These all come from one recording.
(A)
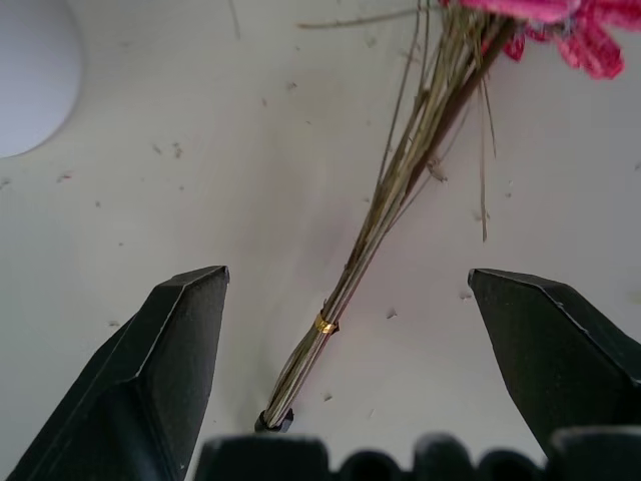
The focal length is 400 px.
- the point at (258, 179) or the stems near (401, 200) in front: The stems near (401, 200)
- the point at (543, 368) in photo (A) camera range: 76 millimeters
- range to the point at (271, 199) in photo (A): 161 millimeters
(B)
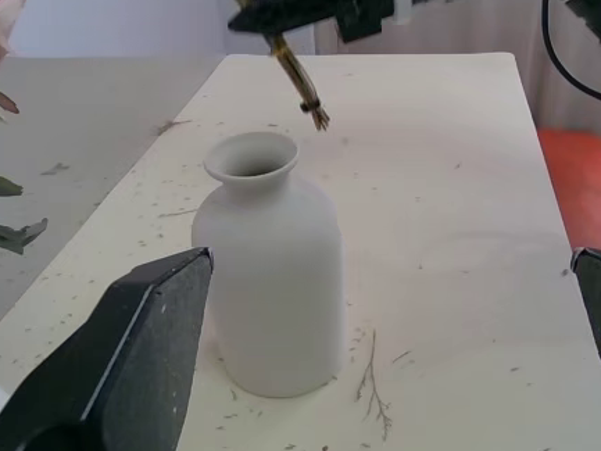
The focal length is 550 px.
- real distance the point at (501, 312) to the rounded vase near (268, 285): 170 millimeters
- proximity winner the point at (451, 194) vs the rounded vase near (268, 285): The rounded vase near (268, 285)
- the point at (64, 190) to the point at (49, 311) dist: 171 millimeters
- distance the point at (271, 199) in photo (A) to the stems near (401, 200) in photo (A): 53 millimeters
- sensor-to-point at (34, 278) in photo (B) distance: 426 millimeters
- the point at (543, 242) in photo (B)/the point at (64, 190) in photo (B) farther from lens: The point at (64, 190) in photo (B)
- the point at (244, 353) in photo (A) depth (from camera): 160 millimeters
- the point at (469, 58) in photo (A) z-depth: 128 millimeters
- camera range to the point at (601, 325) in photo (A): 67 millimeters
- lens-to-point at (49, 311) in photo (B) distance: 393 millimeters
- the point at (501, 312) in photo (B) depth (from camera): 345 millimeters
